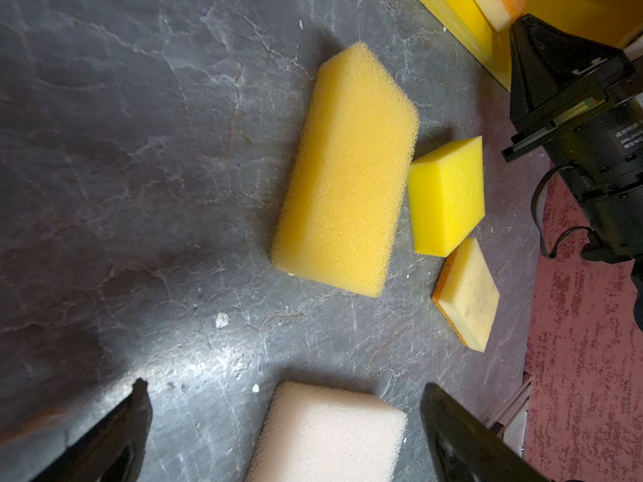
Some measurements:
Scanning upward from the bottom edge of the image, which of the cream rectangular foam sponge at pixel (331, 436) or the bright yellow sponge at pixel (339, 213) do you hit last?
the bright yellow sponge

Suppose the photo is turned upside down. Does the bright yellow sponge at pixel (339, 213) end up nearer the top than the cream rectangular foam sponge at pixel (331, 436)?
no

